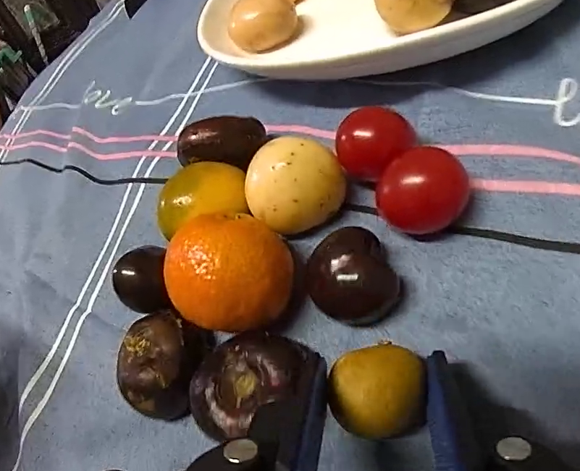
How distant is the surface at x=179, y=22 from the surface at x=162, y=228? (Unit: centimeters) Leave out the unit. 27.2
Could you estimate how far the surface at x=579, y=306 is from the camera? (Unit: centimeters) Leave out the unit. 11.0
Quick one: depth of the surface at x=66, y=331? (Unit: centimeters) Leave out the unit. 22.2
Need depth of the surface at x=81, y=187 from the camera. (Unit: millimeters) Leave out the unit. 287
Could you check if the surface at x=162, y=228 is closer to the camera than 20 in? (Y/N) Y
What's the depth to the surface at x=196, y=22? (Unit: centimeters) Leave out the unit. 34.8
